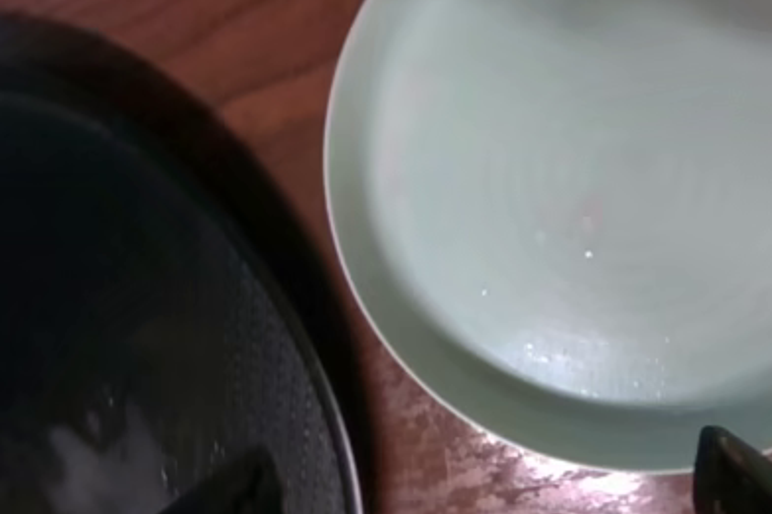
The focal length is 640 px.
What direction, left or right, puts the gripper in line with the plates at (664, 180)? The answer is right.
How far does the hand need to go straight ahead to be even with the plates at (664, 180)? Approx. 4.9 in.
